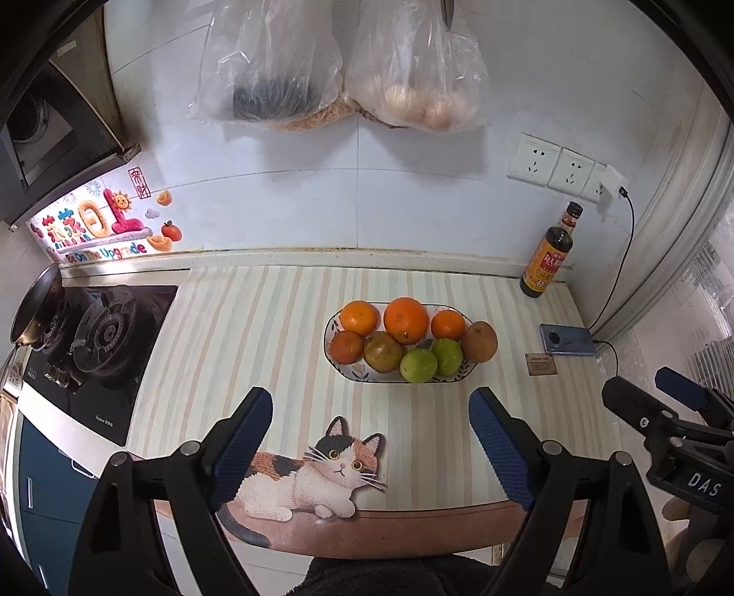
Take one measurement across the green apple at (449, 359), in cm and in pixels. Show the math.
Real size ≈ 6.2 cm
Endpoints: (443, 338), (453, 374)
Size in pixels = √((453 − 443)² + (374 − 338)²) = 37 px
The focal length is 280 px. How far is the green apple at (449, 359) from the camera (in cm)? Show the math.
Depth = focal length × real size / size in pixels = 280 × 6.2 / 37 = 46.9 cm
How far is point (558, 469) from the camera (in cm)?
5.9
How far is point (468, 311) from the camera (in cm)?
55.1
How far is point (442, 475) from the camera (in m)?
0.370
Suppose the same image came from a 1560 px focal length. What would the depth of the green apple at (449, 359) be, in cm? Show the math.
Depth = focal length × real size / size in pixels = 1560 × 6.2 / 37 = 261.4 cm
